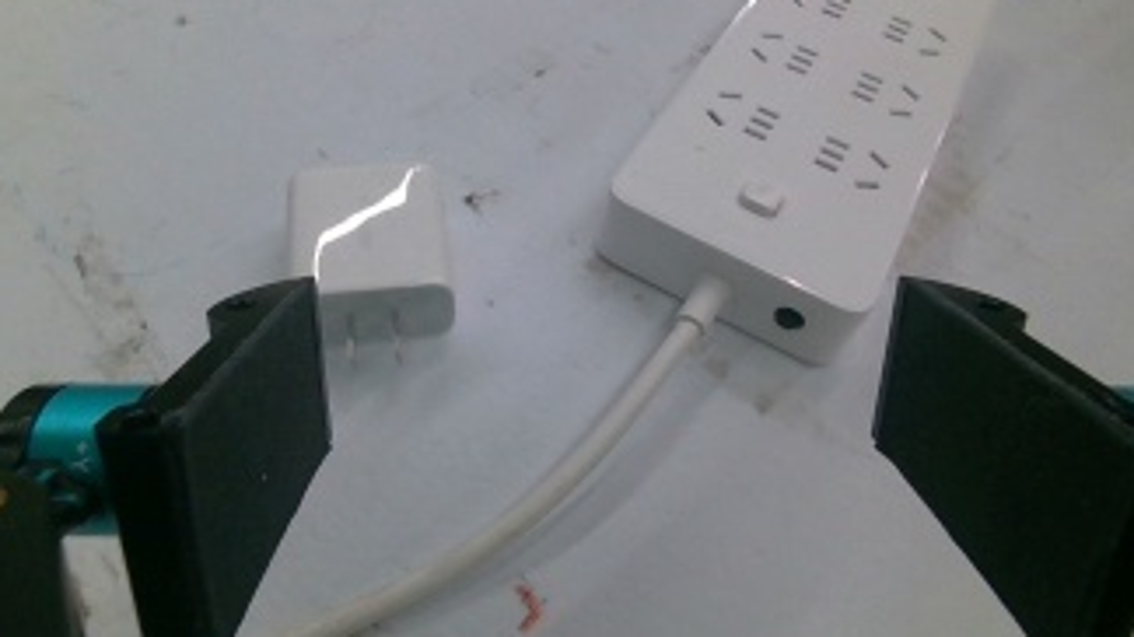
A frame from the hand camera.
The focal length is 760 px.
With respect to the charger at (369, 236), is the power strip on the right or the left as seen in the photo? right
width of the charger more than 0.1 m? No.
